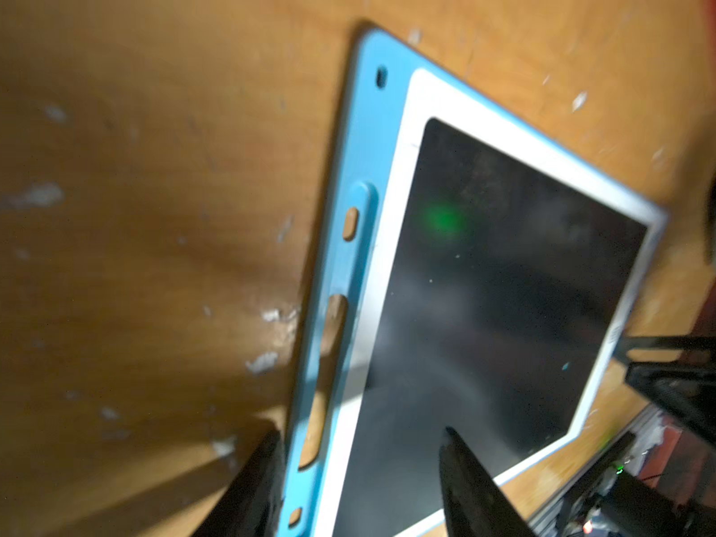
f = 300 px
Of the spot at pixel (607, 406) and the spot at pixel (395, 242), the one with the larger depth is the spot at pixel (607, 406).
The camera sees the spot at pixel (531, 330) at a depth of 16.5 centimetres.
Between the spot at pixel (358, 71) and the spot at pixel (676, 314), the one lying at greater depth is the spot at pixel (676, 314).
